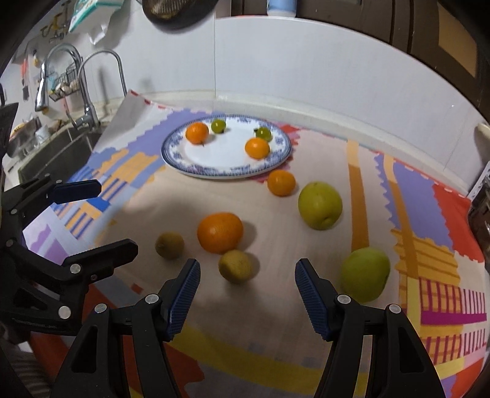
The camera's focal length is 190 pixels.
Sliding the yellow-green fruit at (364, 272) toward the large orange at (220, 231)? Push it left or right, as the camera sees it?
left
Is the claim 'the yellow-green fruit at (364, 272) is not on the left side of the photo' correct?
yes
